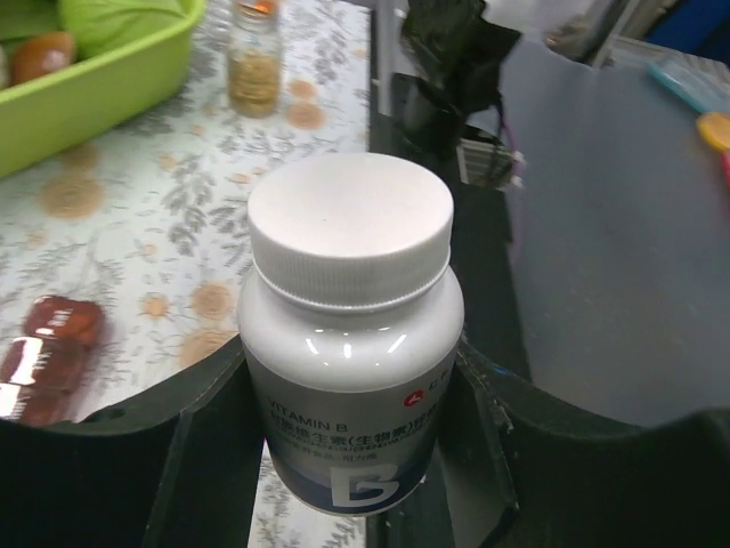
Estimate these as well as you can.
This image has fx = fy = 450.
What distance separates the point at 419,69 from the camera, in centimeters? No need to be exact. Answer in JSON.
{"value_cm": 37}
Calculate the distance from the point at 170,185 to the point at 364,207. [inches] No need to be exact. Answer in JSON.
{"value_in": 13}
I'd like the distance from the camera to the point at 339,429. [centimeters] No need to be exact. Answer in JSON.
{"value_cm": 9}
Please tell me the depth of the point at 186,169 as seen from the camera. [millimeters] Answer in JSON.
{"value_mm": 377}
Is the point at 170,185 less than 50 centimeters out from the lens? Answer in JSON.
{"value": true}
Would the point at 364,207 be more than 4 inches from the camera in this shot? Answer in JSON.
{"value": false}
